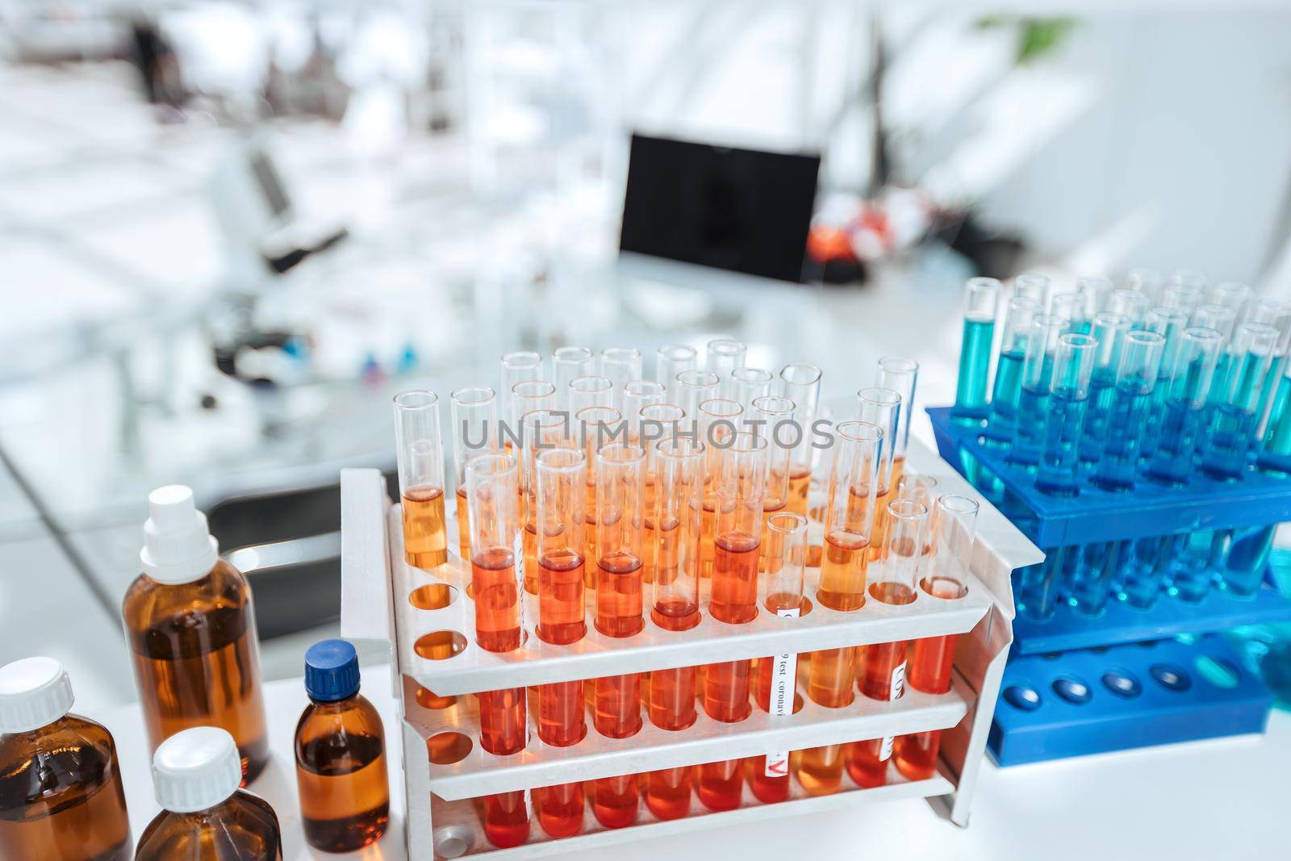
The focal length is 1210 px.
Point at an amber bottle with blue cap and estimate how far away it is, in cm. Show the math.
Pixel: (340, 754)
Opposite edges: (329, 641), (348, 850)
Apparent size = sqrt((348 - 329)^2 + (850 - 641)^2) = 210 px
Physical size ≈ 7.7 cm
Distance from the camera = focal length * physical size / apparent size = 1210 * 7.7 / 210 = 44.4 cm
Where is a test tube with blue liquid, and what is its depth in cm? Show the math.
Pixel: (1065, 415)
Opposite edges: (1054, 495), (1078, 333)
Apparent size = sqrt((1078 - 1054)^2 + (495 - 333)^2) = 164 px
Physical size ≈ 6.9 cm
Distance from the camera = focal length * physical size / apparent size = 1210 * 6.9 / 164 = 50.9 cm
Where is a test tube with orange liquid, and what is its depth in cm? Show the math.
Pixel: (497, 625)
Opposite edges: (490, 454), (509, 846)
Apparent size = sqrt((509 - 490)^2 + (846 - 454)^2) = 392 px
Physical size ≈ 14.0 cm
Distance from the camera = focal length * physical size / apparent size = 1210 * 14.0 / 392 = 43.2 cm
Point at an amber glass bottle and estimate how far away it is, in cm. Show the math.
Pixel: (194, 634)
Opposite edges: (160, 490), (243, 781)
Apparent size = sqrt((243 - 160)^2 + (781 - 490)^2) = 303 px
Physical size ≈ 11.3 cm
Distance from the camera = focal length * physical size / apparent size = 1210 * 11.3 / 303 = 45.1 cm
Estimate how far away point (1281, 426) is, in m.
0.54
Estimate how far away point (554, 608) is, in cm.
43.4
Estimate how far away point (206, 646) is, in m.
0.45
